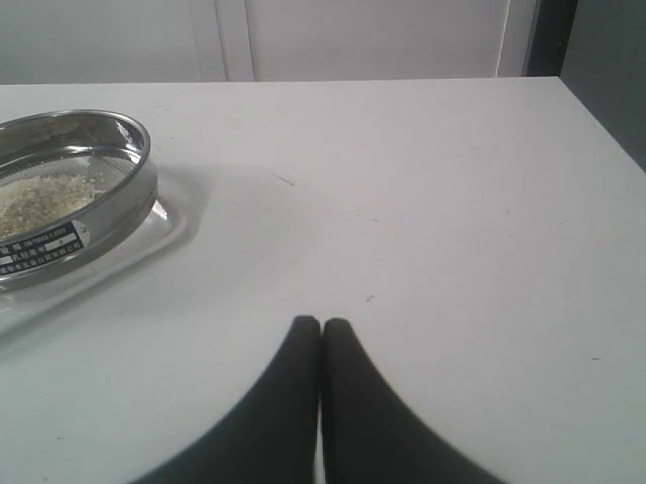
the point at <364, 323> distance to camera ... 342 millimetres
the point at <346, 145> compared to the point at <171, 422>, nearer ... the point at <171, 422>
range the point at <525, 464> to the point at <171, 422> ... 196 millimetres
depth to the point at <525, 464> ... 260 millimetres
